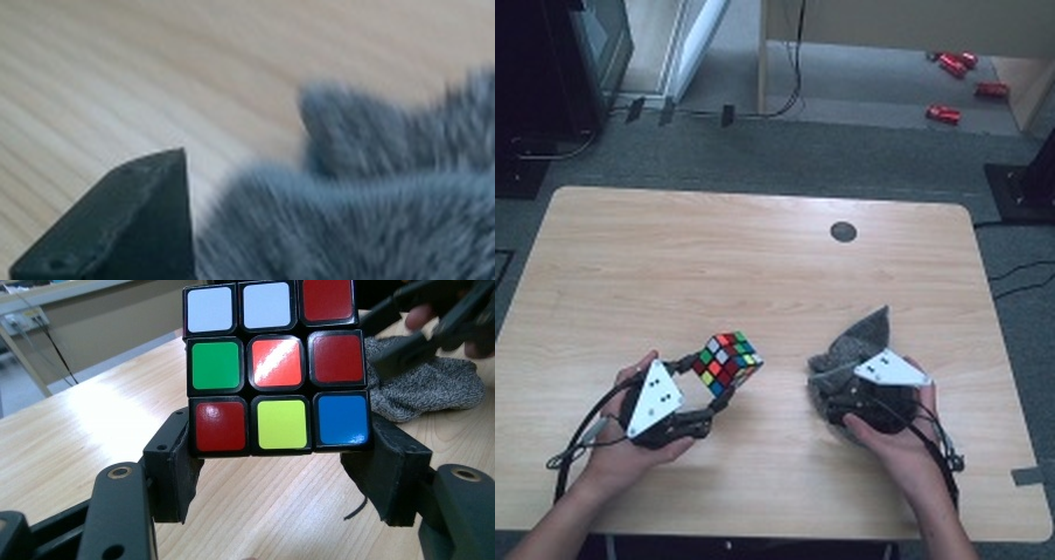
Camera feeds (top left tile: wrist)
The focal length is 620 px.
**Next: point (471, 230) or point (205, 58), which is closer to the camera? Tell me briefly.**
Pretty sure it's point (471, 230).

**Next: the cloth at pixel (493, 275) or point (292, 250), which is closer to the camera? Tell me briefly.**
the cloth at pixel (493, 275)

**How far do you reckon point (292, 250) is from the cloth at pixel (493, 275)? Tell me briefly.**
Around 0.044 m, point to point.

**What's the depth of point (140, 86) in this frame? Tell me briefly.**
Point (140, 86) sits about 0.191 m away.

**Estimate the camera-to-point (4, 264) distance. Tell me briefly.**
I'd estimate 0.158 m.

